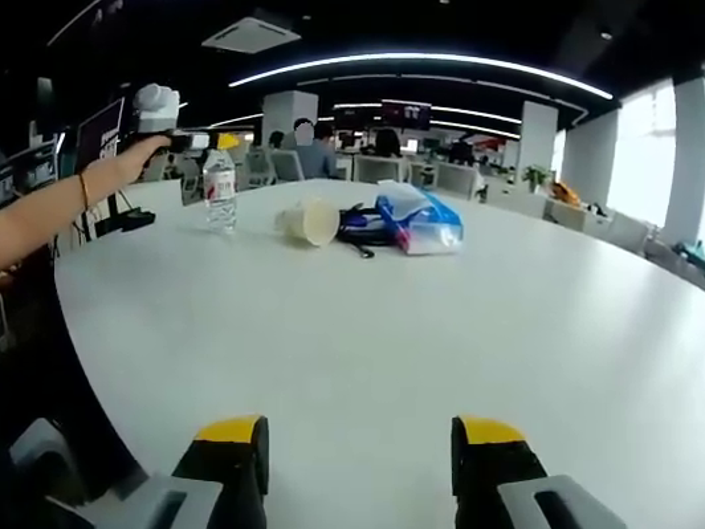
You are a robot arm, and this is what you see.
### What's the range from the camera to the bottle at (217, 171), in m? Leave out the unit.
0.429

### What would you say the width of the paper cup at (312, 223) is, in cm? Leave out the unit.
8.9

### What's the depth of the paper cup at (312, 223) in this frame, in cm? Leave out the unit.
40.1

